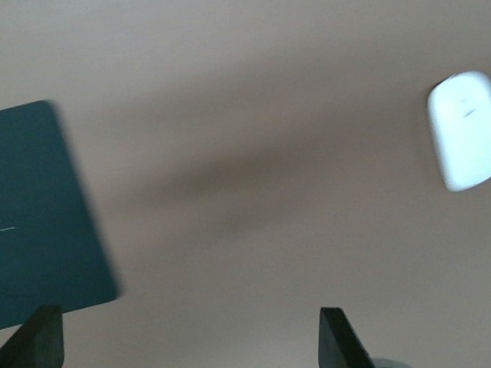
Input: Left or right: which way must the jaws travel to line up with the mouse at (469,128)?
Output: Right.
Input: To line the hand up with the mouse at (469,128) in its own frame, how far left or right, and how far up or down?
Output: 24.2 centimeters to the right / 6.4 centimeters up.
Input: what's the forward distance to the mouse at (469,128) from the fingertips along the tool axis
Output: 24.4 centimeters.
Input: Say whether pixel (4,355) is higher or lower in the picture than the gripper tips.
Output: Lower.
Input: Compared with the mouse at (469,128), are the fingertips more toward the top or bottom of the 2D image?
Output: Bottom.
